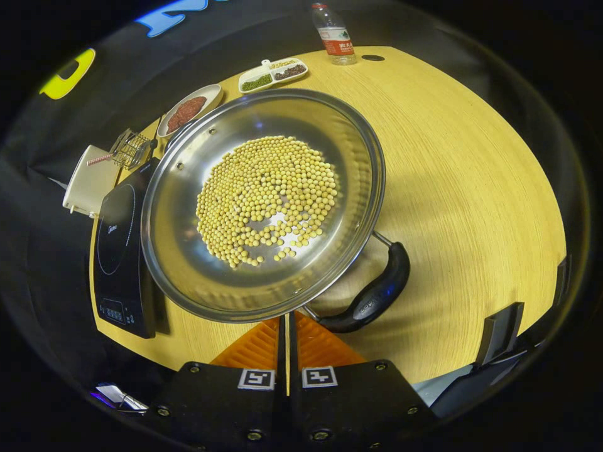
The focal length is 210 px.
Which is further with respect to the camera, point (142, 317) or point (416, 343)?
point (142, 317)

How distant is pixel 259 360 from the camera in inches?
3.01

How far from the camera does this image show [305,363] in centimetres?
7.6

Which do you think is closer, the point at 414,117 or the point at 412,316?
the point at 412,316

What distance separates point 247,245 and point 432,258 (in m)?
0.184

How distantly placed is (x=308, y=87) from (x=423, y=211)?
0.988ft

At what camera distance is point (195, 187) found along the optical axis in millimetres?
232

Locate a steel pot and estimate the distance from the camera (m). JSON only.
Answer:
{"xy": [175, 207], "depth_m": 0.219}

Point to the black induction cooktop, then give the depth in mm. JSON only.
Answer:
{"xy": [122, 251], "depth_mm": 230}

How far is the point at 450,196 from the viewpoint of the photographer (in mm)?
168

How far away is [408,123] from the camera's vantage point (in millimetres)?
208

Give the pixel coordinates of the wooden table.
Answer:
[463,188]

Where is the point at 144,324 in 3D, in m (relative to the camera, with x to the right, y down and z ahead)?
(-0.217, 0.158, 0.184)

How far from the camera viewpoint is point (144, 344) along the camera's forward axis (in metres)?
0.219

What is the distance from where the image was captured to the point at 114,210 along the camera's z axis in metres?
0.268

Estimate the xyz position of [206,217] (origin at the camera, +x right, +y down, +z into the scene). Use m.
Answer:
(-0.112, -0.012, 0.221)

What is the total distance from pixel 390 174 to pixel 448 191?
0.231 ft

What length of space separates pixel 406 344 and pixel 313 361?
12.4cm

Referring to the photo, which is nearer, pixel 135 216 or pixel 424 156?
pixel 424 156

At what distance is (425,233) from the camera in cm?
16.7
